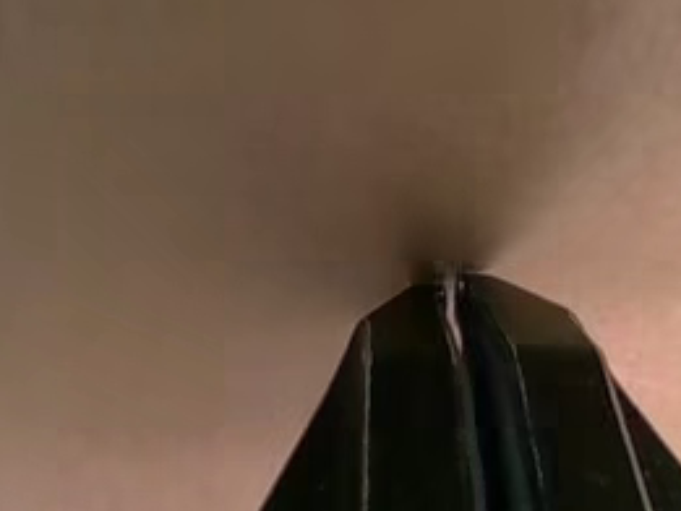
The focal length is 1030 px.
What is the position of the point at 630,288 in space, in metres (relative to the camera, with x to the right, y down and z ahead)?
(0.027, 0.003, 0.095)

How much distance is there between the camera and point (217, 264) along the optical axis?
0.293 ft

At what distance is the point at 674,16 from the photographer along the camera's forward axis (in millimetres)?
69

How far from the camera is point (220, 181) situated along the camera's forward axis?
0.082m

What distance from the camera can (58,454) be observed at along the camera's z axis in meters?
0.109

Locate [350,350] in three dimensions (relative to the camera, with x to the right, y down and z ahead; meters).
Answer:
(0.001, 0.007, 0.073)

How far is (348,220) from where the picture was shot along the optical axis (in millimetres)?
86

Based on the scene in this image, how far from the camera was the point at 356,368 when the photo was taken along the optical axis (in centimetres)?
7.3

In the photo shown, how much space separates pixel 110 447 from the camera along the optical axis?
0.108m

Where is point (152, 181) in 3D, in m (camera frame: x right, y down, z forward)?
(-0.015, -0.006, 0.081)

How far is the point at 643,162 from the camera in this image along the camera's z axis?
81 mm

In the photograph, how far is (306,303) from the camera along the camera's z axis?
0.307 ft
